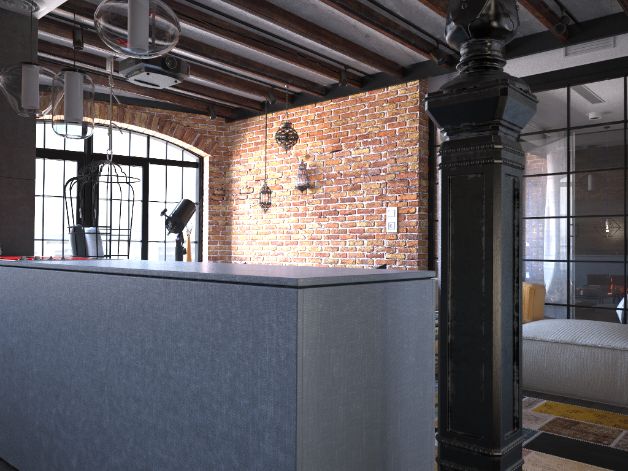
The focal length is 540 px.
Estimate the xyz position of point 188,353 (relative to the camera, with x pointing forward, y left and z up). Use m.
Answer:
(1.43, 0.33, -0.30)

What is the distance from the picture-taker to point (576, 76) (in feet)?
15.0

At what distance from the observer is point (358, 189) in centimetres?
583

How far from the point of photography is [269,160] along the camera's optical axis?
675 centimetres

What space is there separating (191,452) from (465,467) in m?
0.69

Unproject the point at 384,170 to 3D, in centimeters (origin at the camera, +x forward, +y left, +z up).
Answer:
(561, -72, 70)

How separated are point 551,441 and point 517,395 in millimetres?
1549

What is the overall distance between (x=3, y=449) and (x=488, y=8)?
2428 mm

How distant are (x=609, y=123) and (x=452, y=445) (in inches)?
160

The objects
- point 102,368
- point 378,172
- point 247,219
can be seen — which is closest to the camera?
point 102,368

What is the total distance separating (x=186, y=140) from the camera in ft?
22.9

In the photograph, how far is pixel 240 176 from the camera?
280 inches

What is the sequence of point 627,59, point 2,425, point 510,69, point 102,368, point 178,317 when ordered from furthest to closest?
1. point 510,69
2. point 627,59
3. point 2,425
4. point 102,368
5. point 178,317

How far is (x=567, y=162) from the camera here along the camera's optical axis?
4611mm

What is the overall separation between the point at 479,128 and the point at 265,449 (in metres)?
0.87

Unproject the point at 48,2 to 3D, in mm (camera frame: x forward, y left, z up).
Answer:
(3363, 1644, 1465)

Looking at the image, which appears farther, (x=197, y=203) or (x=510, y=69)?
(x=197, y=203)

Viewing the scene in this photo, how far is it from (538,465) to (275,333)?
163 cm

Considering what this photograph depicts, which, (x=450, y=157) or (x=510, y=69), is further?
(x=510, y=69)

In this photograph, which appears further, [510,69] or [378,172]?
[378,172]

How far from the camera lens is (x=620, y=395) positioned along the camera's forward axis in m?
3.16

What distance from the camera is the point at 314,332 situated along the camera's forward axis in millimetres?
1217

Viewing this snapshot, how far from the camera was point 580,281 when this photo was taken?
4538mm
